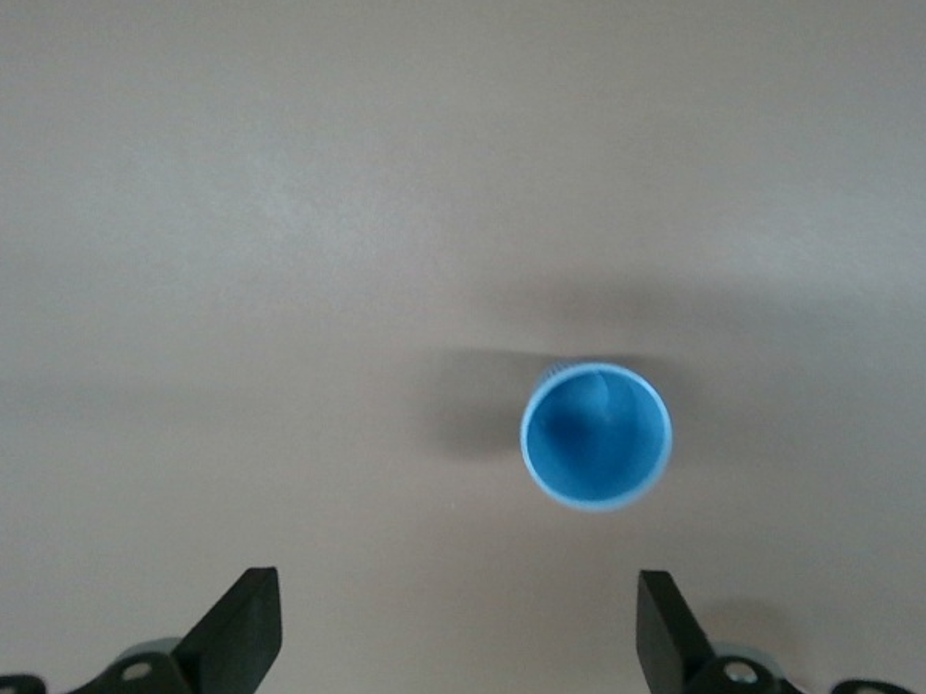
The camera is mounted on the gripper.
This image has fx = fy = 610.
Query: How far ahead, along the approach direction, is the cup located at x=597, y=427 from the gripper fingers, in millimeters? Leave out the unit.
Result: 266
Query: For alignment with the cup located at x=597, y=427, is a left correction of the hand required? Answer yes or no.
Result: No
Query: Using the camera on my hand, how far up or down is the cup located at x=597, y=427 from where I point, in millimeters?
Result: up by 2
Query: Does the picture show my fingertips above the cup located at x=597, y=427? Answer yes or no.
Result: No
